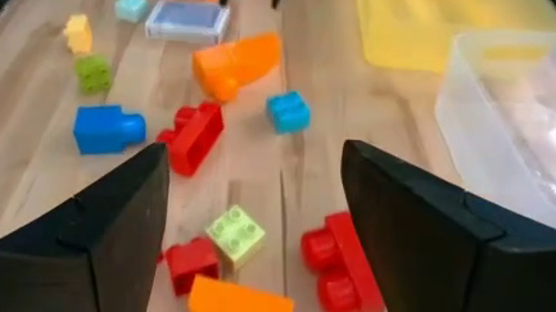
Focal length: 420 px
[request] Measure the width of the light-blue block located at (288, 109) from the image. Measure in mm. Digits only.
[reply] 37
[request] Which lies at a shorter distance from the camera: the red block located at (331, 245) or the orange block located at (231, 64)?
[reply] red block
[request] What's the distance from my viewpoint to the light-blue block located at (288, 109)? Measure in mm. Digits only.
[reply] 387
